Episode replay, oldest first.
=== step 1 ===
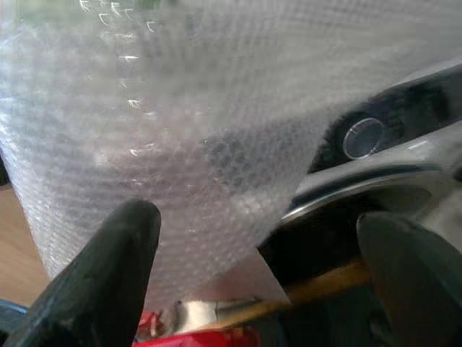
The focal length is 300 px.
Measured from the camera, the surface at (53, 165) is 134 mm away.
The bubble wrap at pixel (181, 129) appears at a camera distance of 134 mm.
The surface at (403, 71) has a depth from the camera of 246 mm.
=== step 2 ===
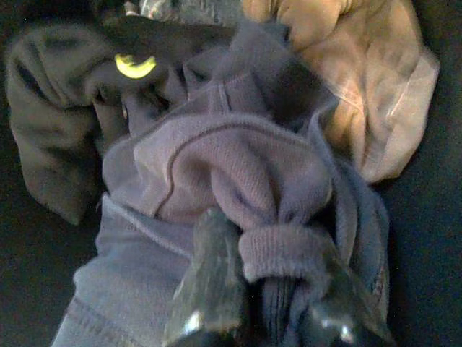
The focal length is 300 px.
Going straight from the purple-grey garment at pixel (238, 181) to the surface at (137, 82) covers 111 mm.
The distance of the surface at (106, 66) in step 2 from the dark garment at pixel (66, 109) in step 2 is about 38 mm.
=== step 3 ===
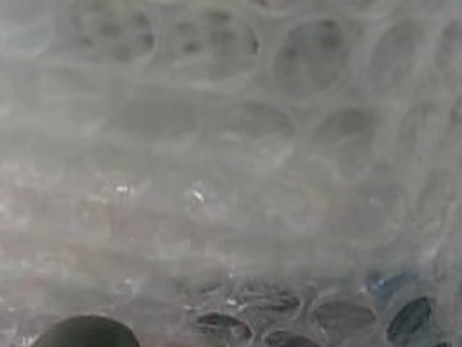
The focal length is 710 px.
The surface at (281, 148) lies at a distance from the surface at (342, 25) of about 18 mm.
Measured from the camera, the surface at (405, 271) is 112 mm away.
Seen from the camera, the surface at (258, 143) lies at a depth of 95 mm.
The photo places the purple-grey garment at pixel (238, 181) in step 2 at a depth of 78 mm.
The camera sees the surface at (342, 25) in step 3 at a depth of 89 mm.
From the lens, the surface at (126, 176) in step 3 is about 97 mm away.
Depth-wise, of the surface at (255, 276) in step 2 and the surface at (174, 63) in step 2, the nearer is the surface at (255, 276) in step 2.
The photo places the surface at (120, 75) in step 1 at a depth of 115 mm.
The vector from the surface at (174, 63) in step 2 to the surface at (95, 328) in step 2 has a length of 132 mm.
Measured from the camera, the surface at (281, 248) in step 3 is 105 mm away.
